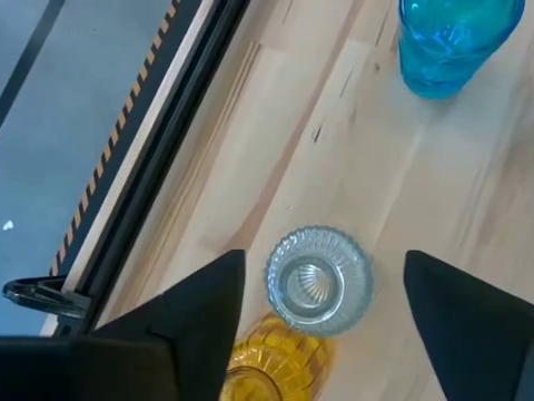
The left/right gap between the gripper fingers and the small amber vase at (280, 358) measures 1.9 centimeters to the left.
The photo places the small amber vase at (280, 358) at a depth of 18.6 centimeters.
Pointing the fingers straight at the blue vase at (456, 31) calls for a shift of 8.0 centimeters to the right and 7.8 centimeters up.
To point straight at the small amber vase at (280, 358), the robot's hand shifts in its camera picture down.
Along the gripper's pointing direction, the blue vase at (456, 31) lies ahead of the fingertips by 12.7 centimeters.
